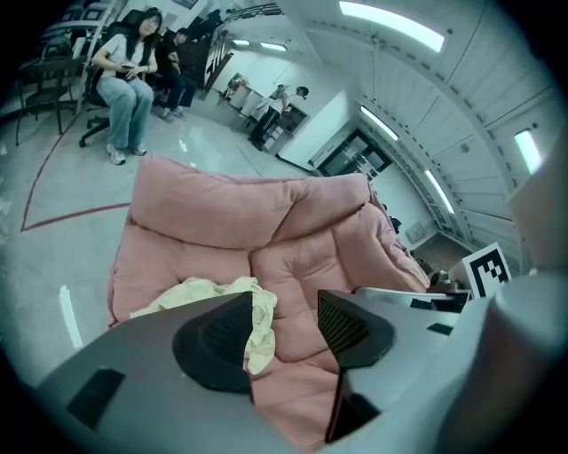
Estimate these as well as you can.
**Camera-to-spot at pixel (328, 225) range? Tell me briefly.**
0.438m from the camera.

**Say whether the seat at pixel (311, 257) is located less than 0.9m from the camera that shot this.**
Yes

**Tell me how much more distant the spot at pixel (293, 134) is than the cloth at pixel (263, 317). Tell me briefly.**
About 2.519m further away.

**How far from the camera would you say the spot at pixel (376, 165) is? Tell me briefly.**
Around 3.633m.

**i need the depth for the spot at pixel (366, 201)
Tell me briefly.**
I'd estimate 0.430m.

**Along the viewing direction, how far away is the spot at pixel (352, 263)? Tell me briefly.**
Maybe 0.370m.

